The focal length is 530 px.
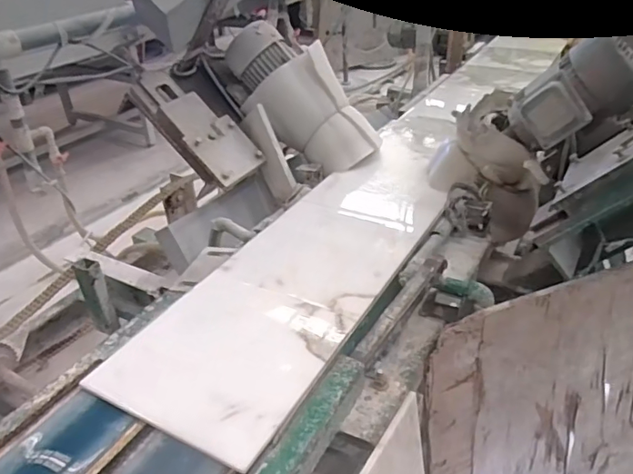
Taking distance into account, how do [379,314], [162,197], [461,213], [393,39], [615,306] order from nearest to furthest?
1. [379,314]
2. [615,306]
3. [461,213]
4. [162,197]
5. [393,39]

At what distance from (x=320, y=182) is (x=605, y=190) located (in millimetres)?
661

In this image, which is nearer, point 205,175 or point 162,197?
point 205,175

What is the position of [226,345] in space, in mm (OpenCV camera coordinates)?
(-138, 166, 810)

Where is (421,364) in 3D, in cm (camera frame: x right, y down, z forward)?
(17.4, 21.2, 87.8)

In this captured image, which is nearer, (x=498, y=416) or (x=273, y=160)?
(x=498, y=416)

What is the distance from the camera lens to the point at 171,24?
1.188 metres

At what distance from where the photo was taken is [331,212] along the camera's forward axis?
3.801ft

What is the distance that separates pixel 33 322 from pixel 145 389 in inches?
52.33

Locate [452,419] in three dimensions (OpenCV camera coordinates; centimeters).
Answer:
(24.3, 32.7, 94.5)

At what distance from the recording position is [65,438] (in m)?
0.712

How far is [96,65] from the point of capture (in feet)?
8.101

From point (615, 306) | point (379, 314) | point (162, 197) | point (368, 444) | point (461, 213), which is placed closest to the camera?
point (368, 444)

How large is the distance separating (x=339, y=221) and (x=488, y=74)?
48.25 inches

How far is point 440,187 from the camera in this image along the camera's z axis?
4.055 feet

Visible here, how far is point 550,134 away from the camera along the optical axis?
100.3cm

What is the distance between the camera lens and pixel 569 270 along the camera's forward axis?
948 mm

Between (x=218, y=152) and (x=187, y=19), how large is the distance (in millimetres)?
309

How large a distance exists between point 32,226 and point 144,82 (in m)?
1.638

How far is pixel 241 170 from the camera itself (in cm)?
132.1

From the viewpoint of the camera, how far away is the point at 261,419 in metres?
0.702

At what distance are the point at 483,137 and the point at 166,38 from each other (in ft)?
2.465

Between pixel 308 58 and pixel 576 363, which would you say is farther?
pixel 308 58
